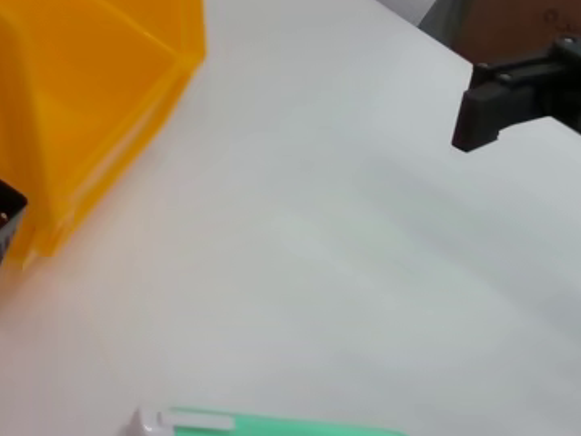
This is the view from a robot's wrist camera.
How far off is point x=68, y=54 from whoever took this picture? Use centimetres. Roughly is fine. 42
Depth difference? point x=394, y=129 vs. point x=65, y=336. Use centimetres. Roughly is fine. 22
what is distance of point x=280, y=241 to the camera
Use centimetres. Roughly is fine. 46
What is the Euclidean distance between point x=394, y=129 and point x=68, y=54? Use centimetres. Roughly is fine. 23
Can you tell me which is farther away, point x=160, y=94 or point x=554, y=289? point x=554, y=289
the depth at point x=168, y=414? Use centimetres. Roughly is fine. 35
